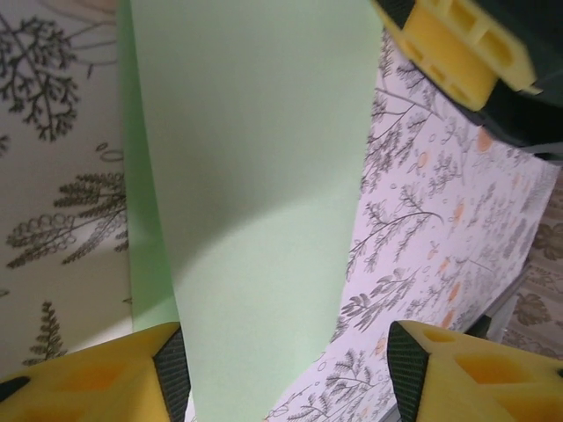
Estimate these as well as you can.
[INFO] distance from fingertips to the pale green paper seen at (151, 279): 4.4 centimeters
